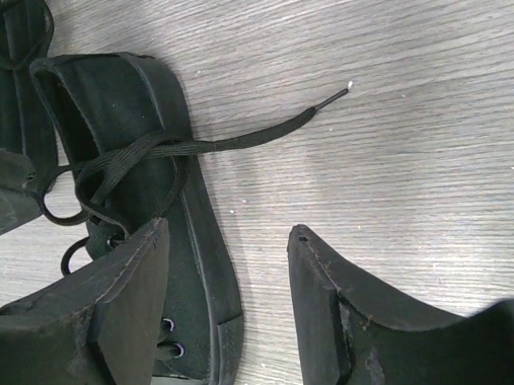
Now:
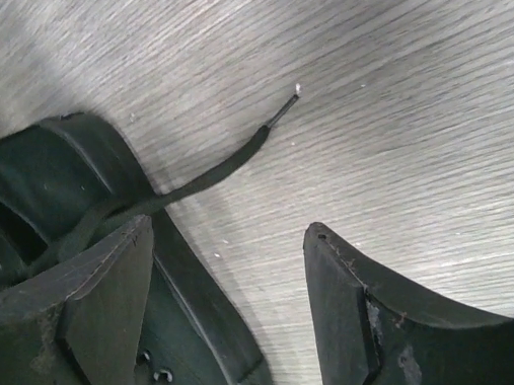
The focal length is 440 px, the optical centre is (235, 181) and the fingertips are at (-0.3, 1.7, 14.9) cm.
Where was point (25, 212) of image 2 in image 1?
[91, 119]
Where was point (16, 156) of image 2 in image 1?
[98, 72]
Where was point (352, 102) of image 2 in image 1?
[390, 107]
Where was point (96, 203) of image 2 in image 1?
[152, 131]
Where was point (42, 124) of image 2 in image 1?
[122, 55]
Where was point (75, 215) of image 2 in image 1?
[130, 137]
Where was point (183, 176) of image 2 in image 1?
[225, 135]
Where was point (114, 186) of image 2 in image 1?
[166, 125]
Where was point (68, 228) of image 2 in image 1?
[123, 144]
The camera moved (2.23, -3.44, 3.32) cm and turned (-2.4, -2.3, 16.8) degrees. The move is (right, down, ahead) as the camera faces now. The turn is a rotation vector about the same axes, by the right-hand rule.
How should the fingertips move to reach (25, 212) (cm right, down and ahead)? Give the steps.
Same point in image 1: (91, 119)
Lens distortion: small
Corrected for the turn = (91, 119) rotated by (2.4, 2.3, -16.8) degrees = (95, 143)
Disparity in x = 95 - 25 = 70 px
Pixels from centre = 95 - 235 = -140 px
Depth = (focal length * move right - pixels from centre * move ahead) / disparity = (440 * 2.23 - (-140) * 3.32) / 70 = (981.2 - (-464.8)) / 70 = 1446 / 70 = 20.7 cm
Right of the camera = (x - centre x) * depth / focal length = (25 - 235) * 20.7 / 440 = -9.9 cm
Down from the camera = (y - centre y) * depth / focal length = (212 - 181) * 20.7 / 440 = 1.5 cm
From the fingertips = (right, down, depth) - fingertips = (-9.9, 1.5, 20.7) - (-0.3, 1.7, 14.9) = (-9.6, -0.2, 5.8) cm
Between the fingers? no
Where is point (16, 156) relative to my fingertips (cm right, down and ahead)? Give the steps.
Same point in image 1: (98, 72)
Lens distortion: small
Corrected for the turn = (98, 72) rotated by (2.4, 2.3, -16.8) degrees = (88, 96)
Disparity in x = 88 - 16 = 72 px
Pixels from centre = 88 - 235 = -147 px
Depth = (focal length * move right - pixels from centre * move ahead) / disparity = (440 * 2.23 - (-147) * 3.32) / 72 = (981.2 - (-488.04)) / 72 = 1469.24 / 72 = 20.4 cm
Right of the camera = (x - centre x) * depth / focal length = (16 - 235) * 20.4 / 440 = -10.2 cm
Down from the camera = (y - centre y) * depth / focal length = (156 - 181) * 20.4 / 440 = -1.2 cm
From the fingertips = (right, down, depth) - fingertips = (-10.2, -1.2, 20.4) - (-0.3, 1.7, 14.9) = (-9.9, -2.9, 5.5) cm
Between the fingers? no
